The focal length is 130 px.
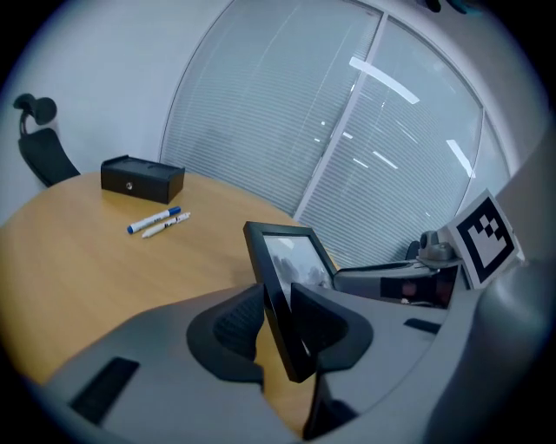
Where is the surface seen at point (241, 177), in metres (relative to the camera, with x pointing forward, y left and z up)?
(0.776, 0.233, 0.271)

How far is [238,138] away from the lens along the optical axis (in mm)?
689

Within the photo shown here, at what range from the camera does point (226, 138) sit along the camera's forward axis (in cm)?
69.8

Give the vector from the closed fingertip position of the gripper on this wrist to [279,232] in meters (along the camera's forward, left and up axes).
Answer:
(0.039, 0.007, 0.040)

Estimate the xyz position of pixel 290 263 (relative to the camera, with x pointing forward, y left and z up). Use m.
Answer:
(0.134, -0.013, -0.045)

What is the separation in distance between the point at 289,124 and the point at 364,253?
37.78 inches

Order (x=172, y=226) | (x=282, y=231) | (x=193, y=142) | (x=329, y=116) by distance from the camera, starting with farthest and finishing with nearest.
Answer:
(x=193, y=142), (x=329, y=116), (x=172, y=226), (x=282, y=231)

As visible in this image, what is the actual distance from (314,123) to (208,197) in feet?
2.152

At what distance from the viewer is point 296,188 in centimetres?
75.1

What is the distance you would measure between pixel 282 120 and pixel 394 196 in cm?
80.9

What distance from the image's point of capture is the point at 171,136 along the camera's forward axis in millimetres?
735

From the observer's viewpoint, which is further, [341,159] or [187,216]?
[341,159]

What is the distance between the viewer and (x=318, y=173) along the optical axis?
69.3 cm

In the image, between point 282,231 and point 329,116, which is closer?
point 282,231

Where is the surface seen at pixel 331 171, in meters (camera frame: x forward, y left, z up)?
(0.680, -0.295, 0.278)

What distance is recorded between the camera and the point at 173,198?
0.378m

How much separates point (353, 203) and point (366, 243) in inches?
12.16

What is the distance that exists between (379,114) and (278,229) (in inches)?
35.38

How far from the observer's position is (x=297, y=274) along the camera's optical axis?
0.423 ft

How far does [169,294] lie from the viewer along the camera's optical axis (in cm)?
16.0

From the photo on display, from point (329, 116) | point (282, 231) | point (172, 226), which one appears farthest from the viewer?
point (329, 116)

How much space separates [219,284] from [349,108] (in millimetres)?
929

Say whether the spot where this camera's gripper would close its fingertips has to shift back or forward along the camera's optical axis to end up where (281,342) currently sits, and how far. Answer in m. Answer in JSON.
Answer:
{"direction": "back", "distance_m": 0.022}

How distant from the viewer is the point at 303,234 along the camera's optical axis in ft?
0.536

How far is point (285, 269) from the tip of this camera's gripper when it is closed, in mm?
18

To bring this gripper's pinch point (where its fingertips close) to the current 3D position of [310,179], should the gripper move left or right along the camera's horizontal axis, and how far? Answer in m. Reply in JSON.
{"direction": "right", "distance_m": 0.174}

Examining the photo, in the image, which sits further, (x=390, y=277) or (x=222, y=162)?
(x=222, y=162)
